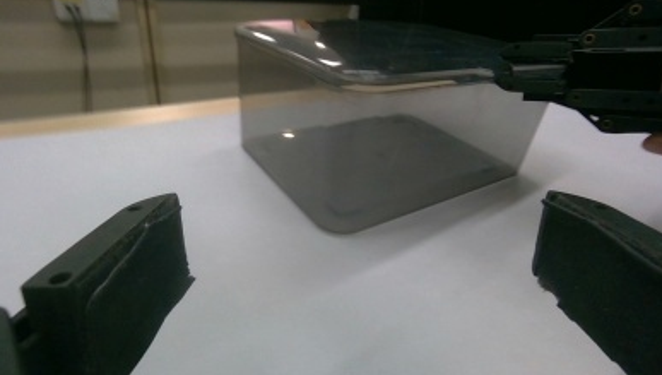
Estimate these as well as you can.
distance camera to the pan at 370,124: 20.5 cm.
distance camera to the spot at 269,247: 23.1 cm.
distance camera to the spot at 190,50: 140.7 cm.
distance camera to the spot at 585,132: 47.3 cm.
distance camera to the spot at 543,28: 118.2 cm.
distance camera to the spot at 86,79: 122.0 cm.
